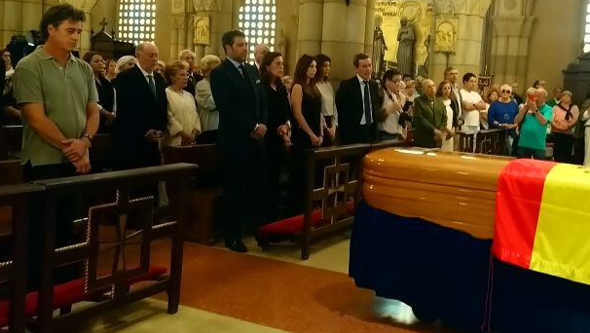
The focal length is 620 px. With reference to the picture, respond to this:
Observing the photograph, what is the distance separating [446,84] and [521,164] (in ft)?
13.2

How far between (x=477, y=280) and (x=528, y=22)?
16131 mm

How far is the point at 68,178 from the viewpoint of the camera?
10.2 ft

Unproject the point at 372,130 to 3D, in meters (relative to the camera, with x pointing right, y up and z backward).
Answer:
(0.81, 0.37, -6.38)

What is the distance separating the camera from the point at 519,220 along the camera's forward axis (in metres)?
3.19

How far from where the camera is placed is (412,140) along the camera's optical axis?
22.4 ft

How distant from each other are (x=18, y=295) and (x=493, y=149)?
845 centimetres

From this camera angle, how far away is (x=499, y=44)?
59.1 ft

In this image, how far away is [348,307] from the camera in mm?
4012

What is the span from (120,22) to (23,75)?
2269 cm

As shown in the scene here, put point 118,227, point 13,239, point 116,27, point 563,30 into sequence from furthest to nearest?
point 116,27 > point 563,30 > point 118,227 > point 13,239

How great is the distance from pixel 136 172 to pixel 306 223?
1.89 m

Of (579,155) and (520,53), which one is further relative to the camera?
(520,53)

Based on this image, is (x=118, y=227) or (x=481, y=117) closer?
(x=118, y=227)

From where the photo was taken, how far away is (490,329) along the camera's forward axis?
3.37 m

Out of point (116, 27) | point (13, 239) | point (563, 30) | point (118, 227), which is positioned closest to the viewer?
point (13, 239)

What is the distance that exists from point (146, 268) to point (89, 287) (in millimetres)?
388

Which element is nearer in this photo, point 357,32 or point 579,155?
point 357,32

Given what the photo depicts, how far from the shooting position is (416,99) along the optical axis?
6.40 m

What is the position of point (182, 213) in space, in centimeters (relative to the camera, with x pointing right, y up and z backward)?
(-65, -27, -373)

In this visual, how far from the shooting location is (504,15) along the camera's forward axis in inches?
704

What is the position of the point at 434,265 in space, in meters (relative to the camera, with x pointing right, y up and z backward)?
(0.81, -0.57, -3.57)

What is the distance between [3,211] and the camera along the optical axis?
5.73m
